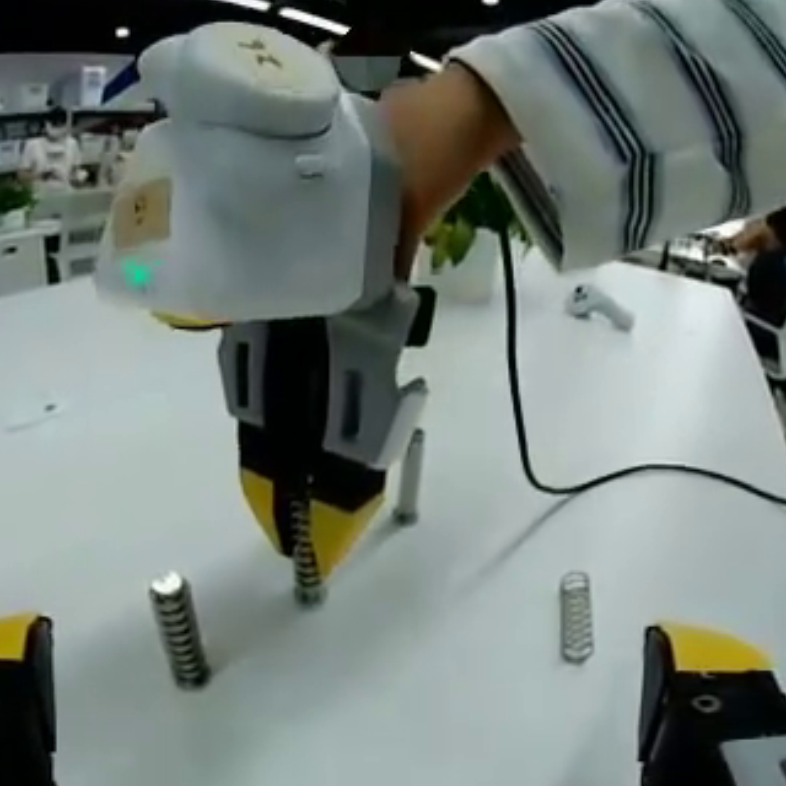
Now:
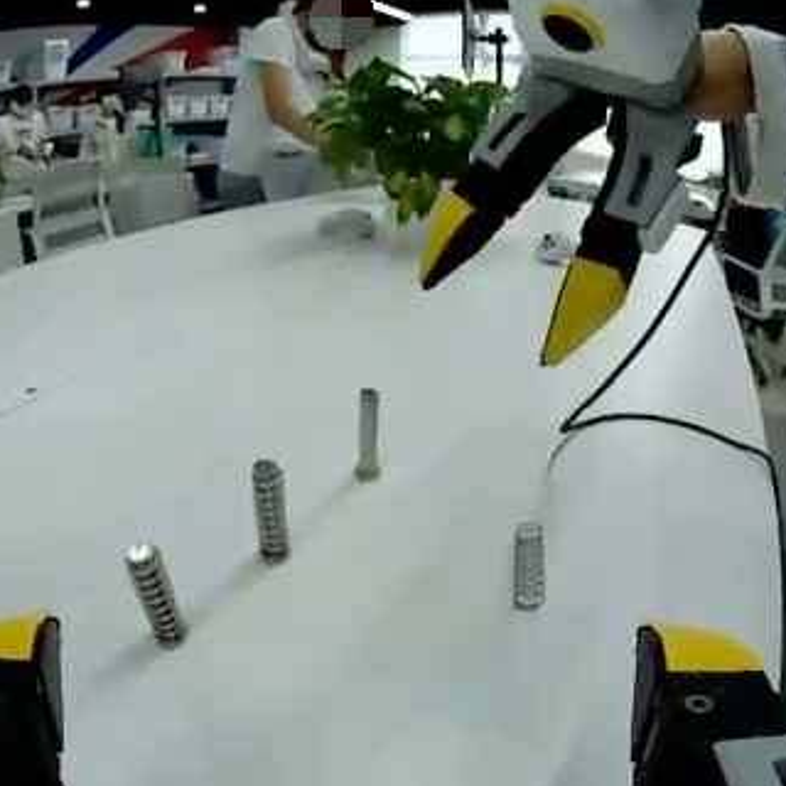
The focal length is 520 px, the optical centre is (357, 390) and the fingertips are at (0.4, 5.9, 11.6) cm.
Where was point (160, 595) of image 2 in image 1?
[186, 632]
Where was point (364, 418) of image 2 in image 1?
[409, 459]
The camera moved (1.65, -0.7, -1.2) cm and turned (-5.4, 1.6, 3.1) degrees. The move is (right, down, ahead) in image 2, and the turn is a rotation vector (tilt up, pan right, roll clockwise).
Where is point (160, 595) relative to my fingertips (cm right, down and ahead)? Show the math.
In image 1: (186, 632)
Lens distortion: too large to triangulate
Estimated depth ≈ 19.1 cm
Right of the camera ≈ -8.1 cm
Down from the camera ≈ 8.4 cm
Offset = (right, down, depth) − fingertips = (-8.1, 8.4, 19.1) − (0.4, 5.9, 11.6) = (-8.5, 2.5, 7.5) cm
Would closing now pinch that exact spot? no
